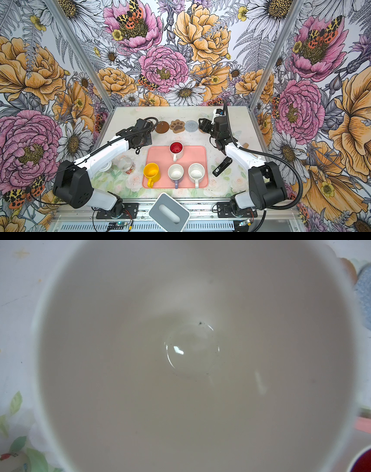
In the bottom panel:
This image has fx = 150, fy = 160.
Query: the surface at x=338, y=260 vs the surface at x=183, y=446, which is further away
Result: The surface at x=338, y=260
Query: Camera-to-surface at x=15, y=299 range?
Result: 23 cm
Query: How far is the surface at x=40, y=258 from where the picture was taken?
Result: 24 cm
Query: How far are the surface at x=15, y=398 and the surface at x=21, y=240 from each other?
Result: 24 cm
